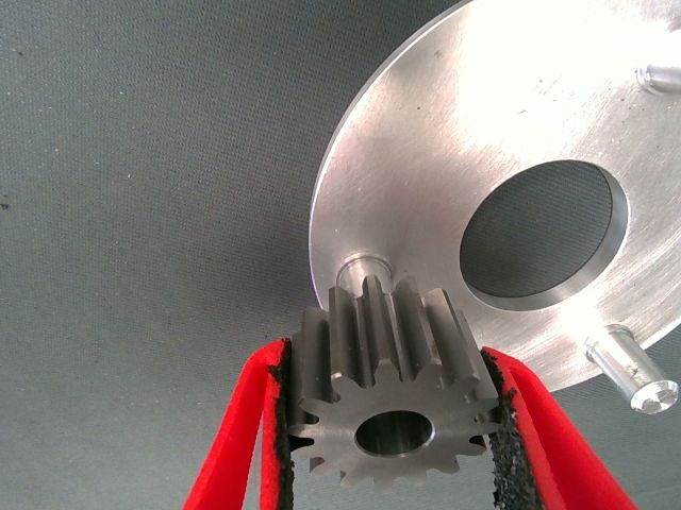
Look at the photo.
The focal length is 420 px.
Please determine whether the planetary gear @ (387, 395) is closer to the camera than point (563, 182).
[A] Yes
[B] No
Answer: A
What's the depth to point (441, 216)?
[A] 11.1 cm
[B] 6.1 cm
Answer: A
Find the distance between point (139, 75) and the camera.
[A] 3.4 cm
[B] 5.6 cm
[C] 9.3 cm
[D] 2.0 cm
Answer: C
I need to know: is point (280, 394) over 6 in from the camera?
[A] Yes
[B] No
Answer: B
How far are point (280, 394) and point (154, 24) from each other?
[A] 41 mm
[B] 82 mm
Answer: B
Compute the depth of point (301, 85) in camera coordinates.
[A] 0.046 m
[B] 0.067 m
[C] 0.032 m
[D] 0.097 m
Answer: D
